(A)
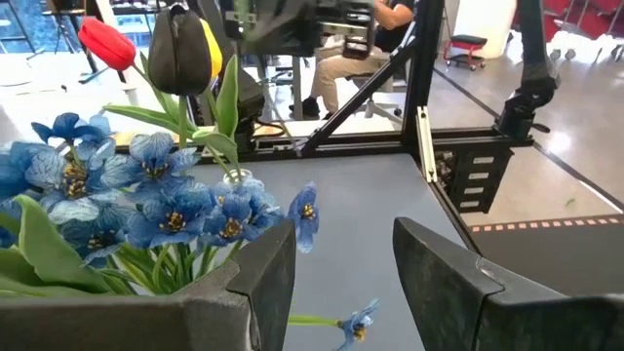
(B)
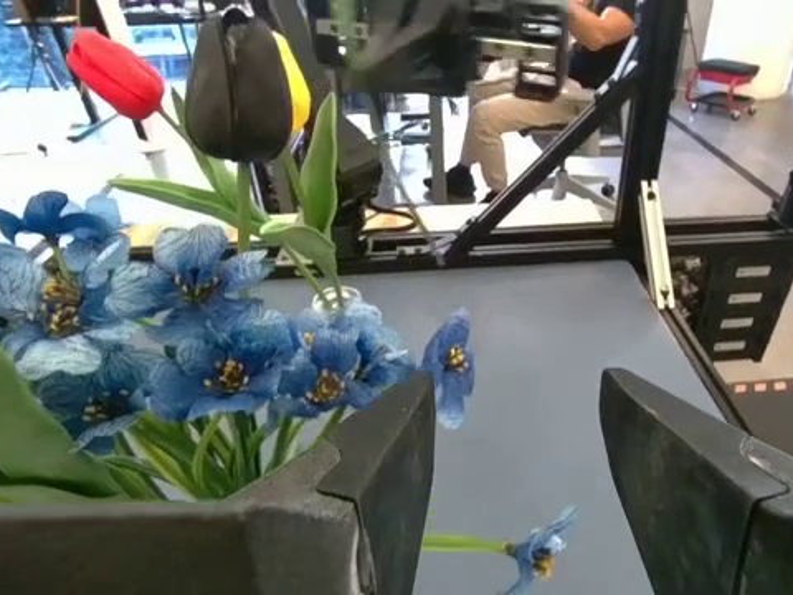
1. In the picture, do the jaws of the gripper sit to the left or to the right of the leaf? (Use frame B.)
right
